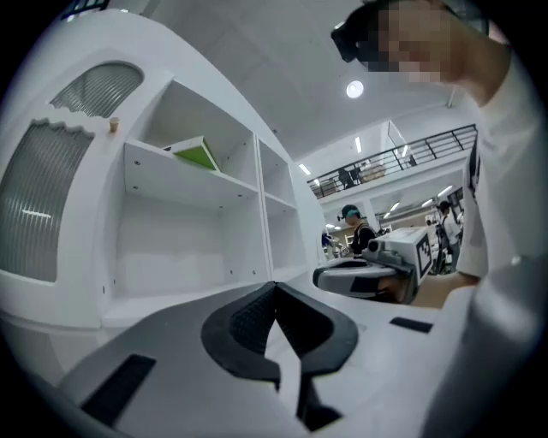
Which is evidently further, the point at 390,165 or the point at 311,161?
the point at 311,161

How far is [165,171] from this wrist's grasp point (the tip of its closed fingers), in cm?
35.4

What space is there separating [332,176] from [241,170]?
4790 millimetres

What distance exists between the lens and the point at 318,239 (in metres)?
1.56

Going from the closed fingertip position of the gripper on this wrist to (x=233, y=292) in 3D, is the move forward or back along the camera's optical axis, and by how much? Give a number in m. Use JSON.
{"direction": "back", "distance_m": 0.030}

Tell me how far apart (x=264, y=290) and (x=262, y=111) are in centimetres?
472.5

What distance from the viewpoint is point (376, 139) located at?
390.2cm

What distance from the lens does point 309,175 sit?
542.0 cm

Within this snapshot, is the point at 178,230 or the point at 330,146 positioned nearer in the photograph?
the point at 178,230

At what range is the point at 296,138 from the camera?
170.41 inches

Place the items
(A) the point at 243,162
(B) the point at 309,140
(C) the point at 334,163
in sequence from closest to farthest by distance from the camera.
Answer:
(A) the point at 243,162, (B) the point at 309,140, (C) the point at 334,163

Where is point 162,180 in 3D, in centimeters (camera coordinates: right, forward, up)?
(-30.4, 27.6, 10.5)

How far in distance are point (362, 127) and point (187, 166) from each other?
5788 millimetres

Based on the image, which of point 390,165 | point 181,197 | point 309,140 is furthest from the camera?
point 309,140

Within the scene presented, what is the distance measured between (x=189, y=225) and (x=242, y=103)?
1.40m

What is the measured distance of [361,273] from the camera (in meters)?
0.12

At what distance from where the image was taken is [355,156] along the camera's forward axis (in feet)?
15.28

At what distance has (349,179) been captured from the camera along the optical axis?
405.1cm

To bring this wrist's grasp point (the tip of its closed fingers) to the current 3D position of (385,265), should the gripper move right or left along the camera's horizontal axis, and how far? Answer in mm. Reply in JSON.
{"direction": "right", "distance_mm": 147}

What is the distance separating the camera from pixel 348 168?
423.4 cm

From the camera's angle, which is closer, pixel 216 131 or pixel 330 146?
pixel 216 131

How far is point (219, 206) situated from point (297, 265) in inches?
18.06

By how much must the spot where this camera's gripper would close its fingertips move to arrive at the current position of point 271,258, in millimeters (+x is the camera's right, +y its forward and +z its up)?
(-21, 293, -75)

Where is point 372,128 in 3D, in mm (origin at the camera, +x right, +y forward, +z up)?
(3648, 3550, 3376)

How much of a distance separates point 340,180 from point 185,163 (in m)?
4.87

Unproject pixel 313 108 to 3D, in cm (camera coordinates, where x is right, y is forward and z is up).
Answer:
(122.1, 325.6, 350.8)

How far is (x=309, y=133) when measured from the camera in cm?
415.2
